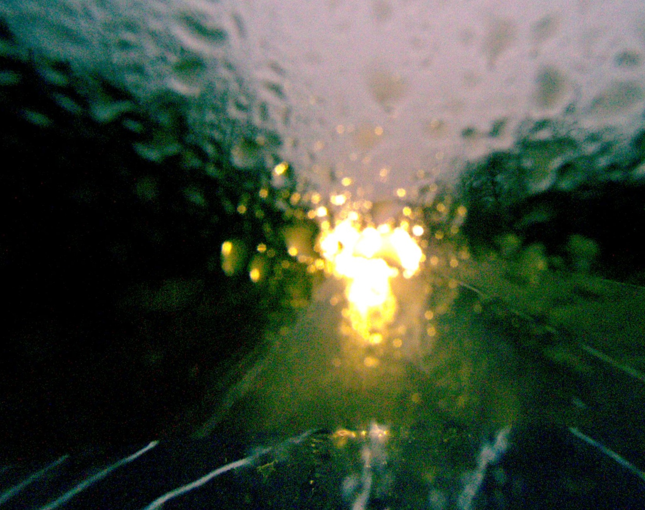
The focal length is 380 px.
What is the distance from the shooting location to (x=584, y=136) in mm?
34634

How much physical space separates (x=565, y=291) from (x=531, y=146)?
35.8 m

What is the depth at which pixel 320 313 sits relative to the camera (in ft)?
27.1

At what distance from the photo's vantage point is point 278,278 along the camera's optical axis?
55.2 feet

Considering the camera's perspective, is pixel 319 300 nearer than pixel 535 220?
Yes

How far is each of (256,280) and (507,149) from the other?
3961 centimetres

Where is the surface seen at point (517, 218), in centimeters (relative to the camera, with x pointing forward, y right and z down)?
(2900, 1608, -294)

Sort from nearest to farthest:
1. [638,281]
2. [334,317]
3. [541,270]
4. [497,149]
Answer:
1. [334,317]
2. [638,281]
3. [541,270]
4. [497,149]

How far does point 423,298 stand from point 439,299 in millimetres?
373

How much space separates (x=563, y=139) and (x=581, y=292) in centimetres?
3300

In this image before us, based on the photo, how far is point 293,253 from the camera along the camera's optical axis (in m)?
32.5

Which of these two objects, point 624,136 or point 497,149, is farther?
point 497,149

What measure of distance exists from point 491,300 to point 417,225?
6202cm

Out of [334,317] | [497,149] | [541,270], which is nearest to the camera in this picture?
[334,317]

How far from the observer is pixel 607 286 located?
30.1 feet

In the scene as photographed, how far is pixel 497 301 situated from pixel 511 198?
113 feet

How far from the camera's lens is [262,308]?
9.36m

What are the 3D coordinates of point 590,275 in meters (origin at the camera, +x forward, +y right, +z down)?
(10.89, 8.48, 0.69)

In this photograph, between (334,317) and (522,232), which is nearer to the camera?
(334,317)

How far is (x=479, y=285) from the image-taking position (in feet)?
35.3

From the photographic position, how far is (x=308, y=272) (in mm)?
16765

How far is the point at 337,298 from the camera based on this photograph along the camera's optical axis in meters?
9.98

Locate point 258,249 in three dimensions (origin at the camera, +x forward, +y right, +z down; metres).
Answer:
(26.22, -4.14, -0.41)
